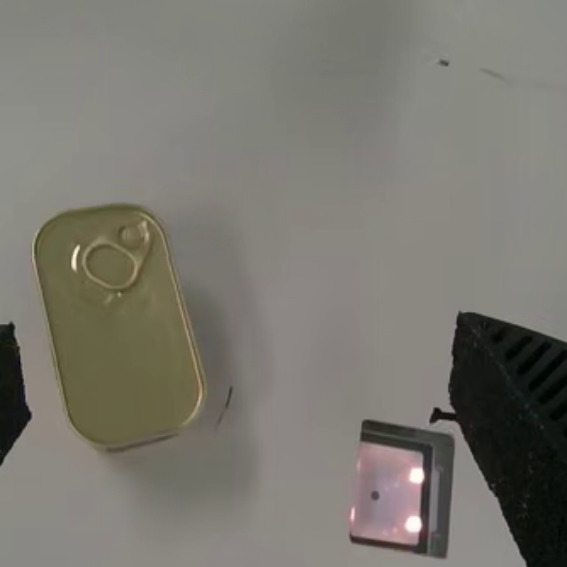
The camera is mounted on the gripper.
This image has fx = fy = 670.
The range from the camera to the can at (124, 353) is 28 centimeters.
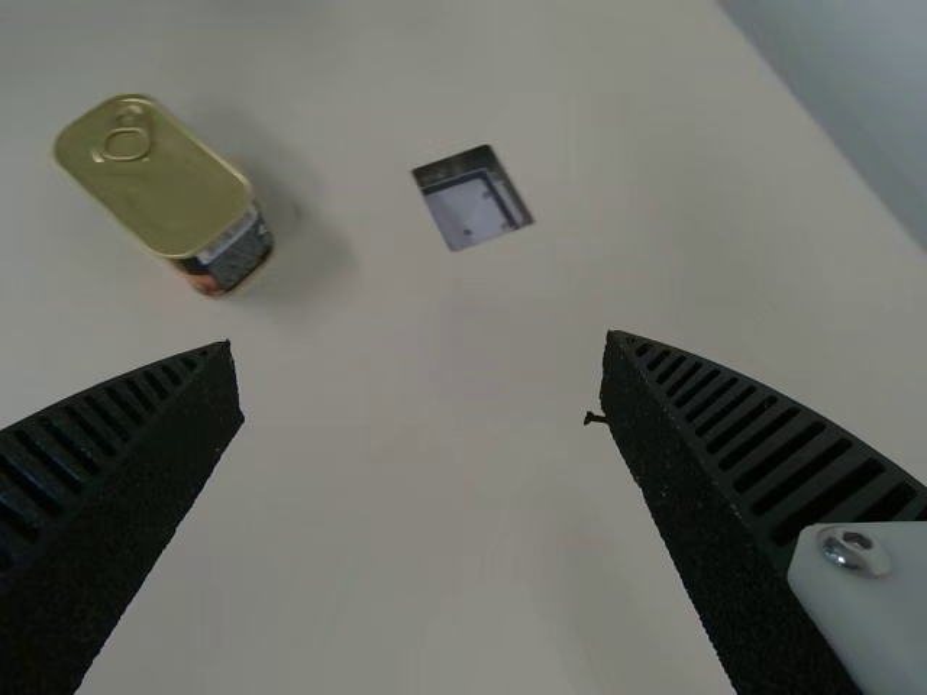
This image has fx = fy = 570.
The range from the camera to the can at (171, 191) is 27 centimeters.
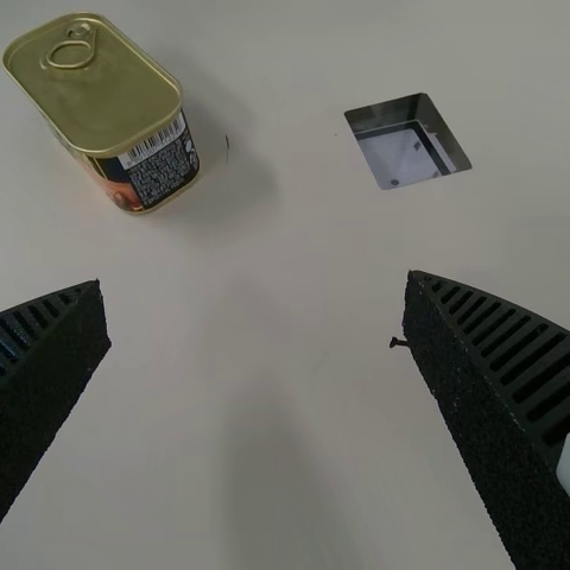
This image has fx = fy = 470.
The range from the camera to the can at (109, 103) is 22 centimeters.
